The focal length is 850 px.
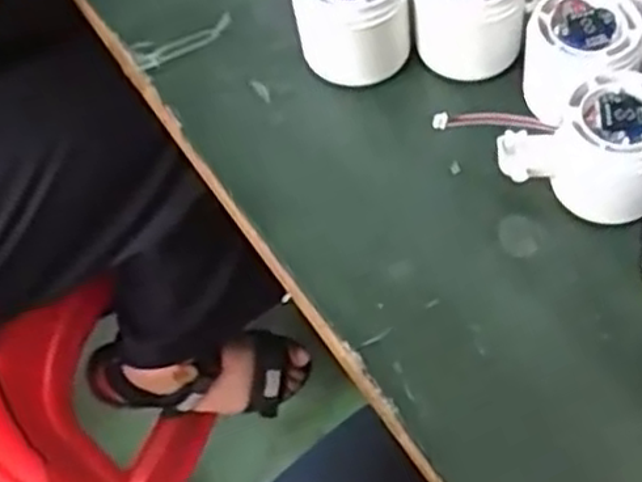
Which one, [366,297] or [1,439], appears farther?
[1,439]

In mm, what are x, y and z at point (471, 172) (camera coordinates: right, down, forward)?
(77, -35, 433)

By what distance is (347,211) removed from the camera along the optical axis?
0.436 meters

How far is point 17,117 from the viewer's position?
673mm

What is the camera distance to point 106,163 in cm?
66.3

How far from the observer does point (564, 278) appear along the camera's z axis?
394 millimetres

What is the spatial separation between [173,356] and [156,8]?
0.466 metres

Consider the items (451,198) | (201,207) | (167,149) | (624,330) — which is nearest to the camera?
(624,330)

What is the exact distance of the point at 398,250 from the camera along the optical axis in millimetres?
414

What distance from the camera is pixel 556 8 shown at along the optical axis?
1.416ft

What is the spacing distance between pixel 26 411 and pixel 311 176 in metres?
0.495

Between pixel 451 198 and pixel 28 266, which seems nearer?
pixel 451 198

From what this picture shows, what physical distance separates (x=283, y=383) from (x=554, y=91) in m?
0.689

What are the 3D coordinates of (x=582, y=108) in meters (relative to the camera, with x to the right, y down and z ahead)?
(0.122, -0.062, 0.392)

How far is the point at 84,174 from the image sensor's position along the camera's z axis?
67.1cm

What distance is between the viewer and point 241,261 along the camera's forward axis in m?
0.827

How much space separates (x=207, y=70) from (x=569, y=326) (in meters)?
0.253

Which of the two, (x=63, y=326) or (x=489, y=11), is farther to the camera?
(x=63, y=326)

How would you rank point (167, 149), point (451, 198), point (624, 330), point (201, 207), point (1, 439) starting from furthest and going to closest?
point (1, 439) → point (201, 207) → point (167, 149) → point (451, 198) → point (624, 330)

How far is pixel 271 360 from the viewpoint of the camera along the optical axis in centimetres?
103.6

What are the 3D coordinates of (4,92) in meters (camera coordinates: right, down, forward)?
(-0.216, -0.100, 0.679)

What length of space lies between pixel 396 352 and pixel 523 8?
194 mm

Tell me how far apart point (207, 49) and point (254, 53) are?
0.028 meters
